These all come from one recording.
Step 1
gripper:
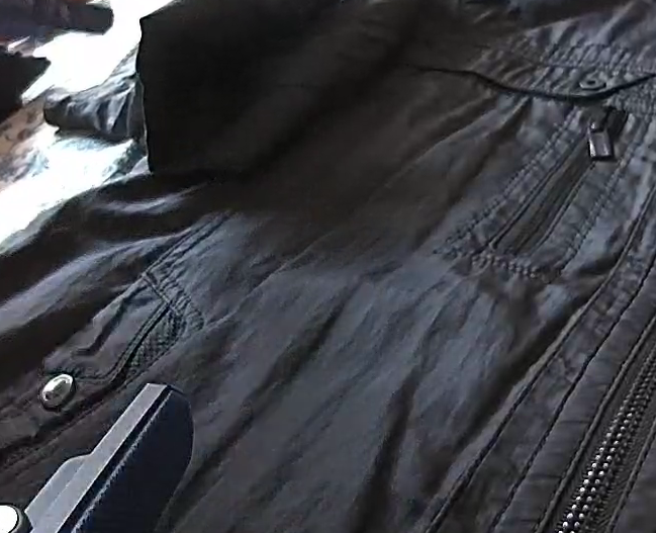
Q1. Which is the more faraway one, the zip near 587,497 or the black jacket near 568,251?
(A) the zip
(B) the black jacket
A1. (B)

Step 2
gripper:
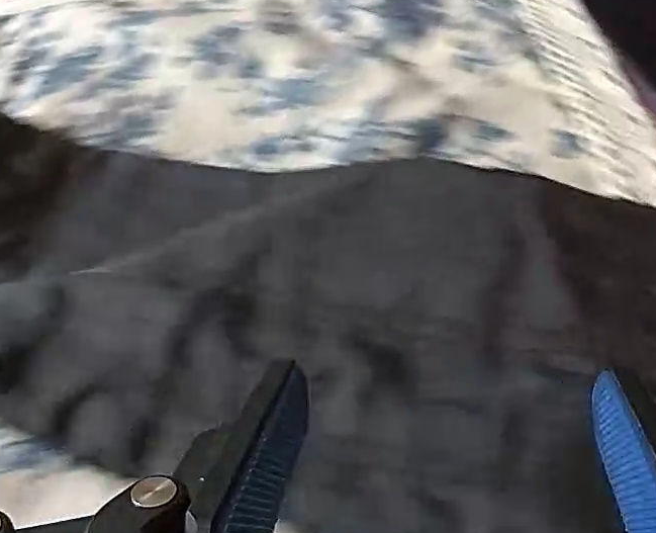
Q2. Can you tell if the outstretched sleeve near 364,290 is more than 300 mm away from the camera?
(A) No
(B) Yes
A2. (A)

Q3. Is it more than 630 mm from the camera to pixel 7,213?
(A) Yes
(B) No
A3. (B)

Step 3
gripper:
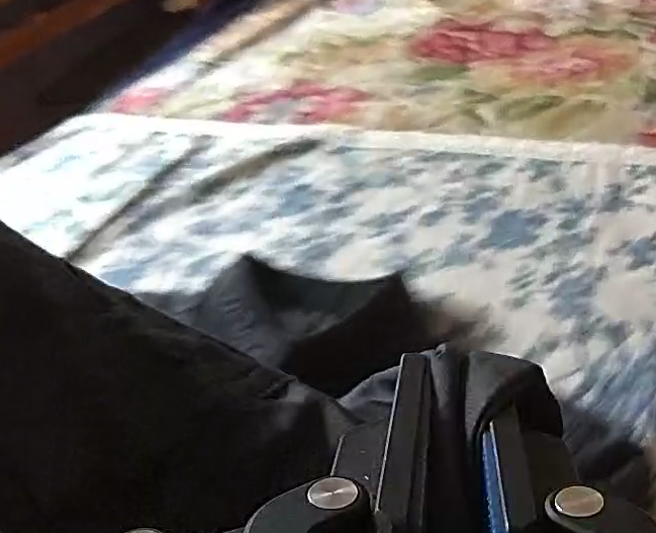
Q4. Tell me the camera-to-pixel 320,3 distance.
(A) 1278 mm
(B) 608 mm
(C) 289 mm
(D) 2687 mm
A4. (A)

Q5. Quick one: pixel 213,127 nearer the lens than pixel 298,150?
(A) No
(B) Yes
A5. (A)

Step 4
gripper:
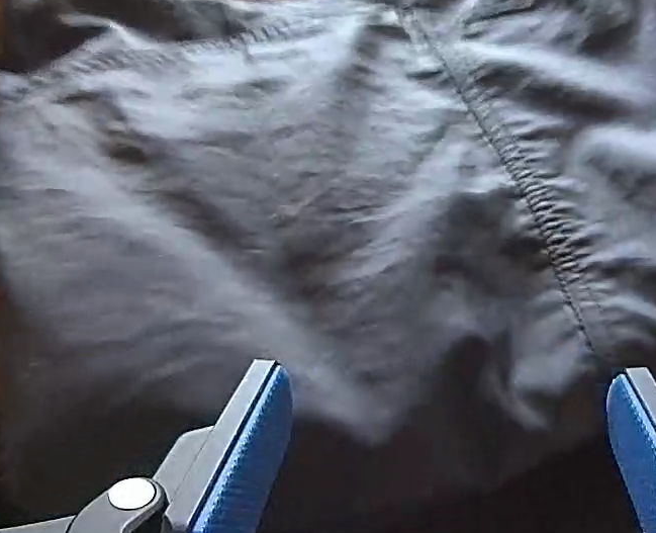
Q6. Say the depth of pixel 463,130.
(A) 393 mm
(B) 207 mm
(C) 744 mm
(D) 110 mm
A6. (B)

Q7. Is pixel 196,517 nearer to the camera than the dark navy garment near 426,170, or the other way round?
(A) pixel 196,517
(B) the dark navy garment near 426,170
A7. (A)

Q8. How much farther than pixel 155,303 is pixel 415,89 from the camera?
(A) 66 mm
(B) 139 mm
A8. (A)

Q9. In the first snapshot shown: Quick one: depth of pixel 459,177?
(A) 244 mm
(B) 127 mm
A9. (A)

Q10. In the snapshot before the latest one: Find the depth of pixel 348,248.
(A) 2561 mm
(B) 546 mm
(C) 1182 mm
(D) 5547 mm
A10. (B)

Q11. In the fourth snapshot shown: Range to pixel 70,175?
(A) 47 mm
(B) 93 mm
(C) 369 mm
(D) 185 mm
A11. (D)

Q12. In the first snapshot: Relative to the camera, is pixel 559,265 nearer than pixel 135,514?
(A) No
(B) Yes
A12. (A)

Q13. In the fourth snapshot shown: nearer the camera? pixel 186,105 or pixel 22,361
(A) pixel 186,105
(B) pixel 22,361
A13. (B)

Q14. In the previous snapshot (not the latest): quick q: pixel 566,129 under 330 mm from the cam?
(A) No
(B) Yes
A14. (A)

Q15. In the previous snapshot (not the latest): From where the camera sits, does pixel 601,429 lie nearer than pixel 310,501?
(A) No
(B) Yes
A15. (A)

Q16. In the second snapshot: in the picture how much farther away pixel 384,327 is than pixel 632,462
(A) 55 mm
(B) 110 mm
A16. (B)

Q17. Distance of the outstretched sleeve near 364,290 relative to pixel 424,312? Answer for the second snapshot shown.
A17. 22 mm

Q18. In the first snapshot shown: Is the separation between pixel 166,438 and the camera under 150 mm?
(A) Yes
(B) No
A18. (A)

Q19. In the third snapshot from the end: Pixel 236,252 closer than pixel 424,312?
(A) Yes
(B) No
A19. (B)

